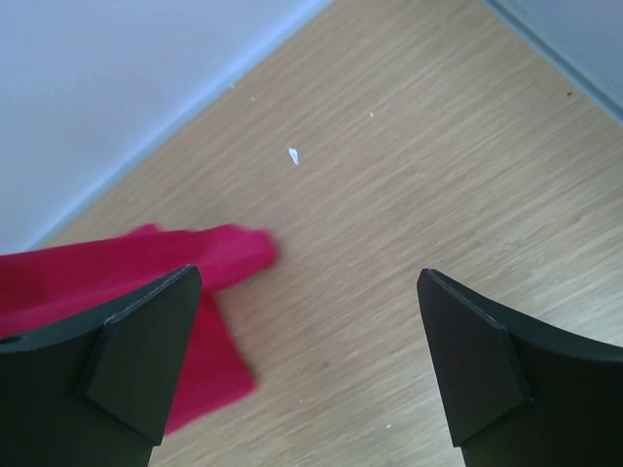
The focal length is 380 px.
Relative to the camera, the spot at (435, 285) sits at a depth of 5.1 inches.
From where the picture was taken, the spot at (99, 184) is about 27.7 inches away.
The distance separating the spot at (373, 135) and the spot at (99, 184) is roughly 20.6 inches.
